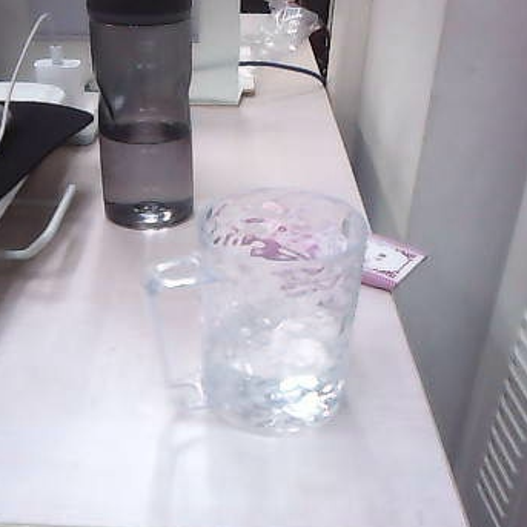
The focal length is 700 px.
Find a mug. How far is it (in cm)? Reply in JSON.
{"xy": [281, 308], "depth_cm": 29.8}
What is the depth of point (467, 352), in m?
0.590
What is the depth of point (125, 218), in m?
0.533
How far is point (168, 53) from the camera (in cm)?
47.3
